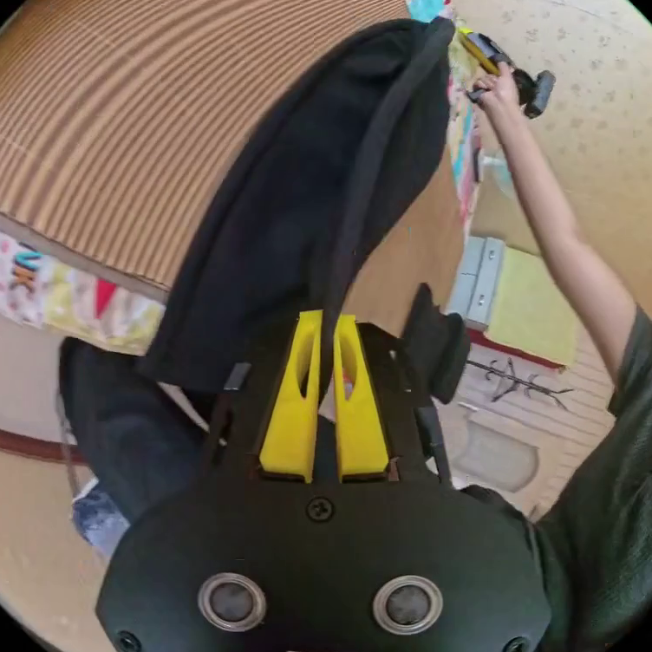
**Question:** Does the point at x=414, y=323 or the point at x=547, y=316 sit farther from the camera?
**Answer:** the point at x=547, y=316

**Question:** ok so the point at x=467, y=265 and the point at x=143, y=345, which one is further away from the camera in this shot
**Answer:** the point at x=467, y=265

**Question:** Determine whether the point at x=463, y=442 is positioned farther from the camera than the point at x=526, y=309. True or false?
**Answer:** true

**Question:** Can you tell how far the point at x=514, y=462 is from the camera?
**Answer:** 2.20 m

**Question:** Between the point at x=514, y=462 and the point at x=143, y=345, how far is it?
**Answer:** 3.59 m

